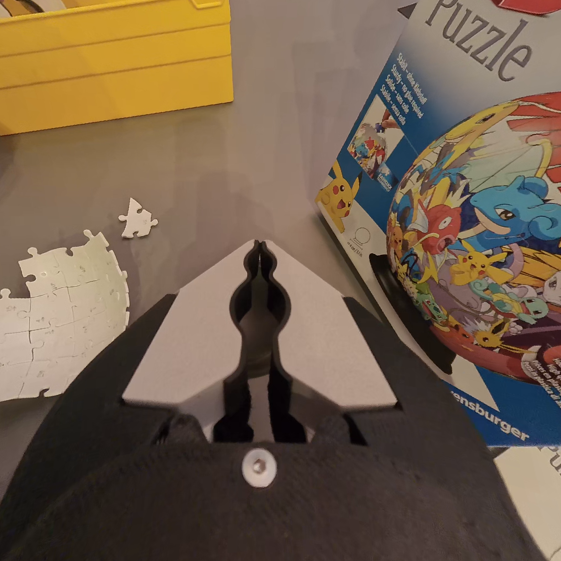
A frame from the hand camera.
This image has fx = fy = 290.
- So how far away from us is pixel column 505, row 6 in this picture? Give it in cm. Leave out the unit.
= 11.1
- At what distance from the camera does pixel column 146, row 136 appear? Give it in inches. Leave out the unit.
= 11.5
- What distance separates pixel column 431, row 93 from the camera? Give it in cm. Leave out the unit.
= 14.1
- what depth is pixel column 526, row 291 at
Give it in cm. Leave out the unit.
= 13.0
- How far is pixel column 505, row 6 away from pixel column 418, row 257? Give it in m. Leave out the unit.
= 0.107
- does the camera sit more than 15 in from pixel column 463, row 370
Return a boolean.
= False
